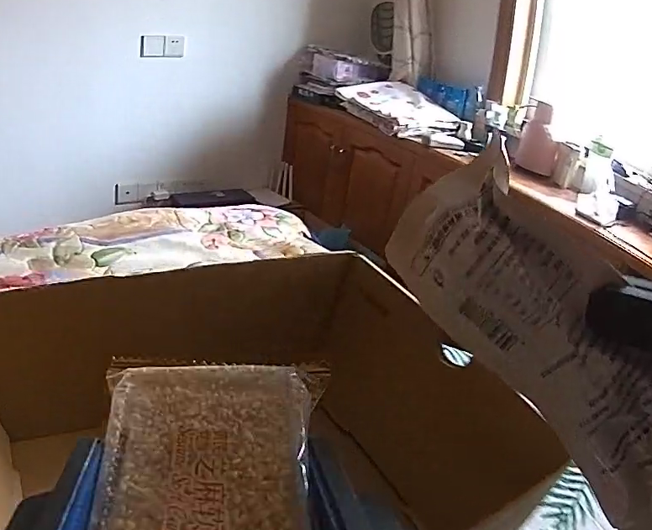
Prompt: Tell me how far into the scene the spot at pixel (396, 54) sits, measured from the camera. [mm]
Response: about 1968mm

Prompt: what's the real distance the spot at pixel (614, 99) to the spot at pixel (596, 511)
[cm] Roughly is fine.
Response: about 163cm

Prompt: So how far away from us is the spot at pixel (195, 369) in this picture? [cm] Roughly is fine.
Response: about 13cm

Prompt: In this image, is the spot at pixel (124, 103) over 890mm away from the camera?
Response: yes

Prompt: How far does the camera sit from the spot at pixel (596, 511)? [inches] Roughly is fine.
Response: about 15in

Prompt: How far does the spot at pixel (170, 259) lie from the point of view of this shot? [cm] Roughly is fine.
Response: about 112cm

